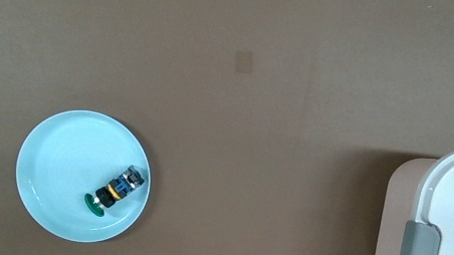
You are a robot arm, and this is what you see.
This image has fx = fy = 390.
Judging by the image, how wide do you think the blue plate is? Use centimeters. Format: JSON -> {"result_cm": 18.5}
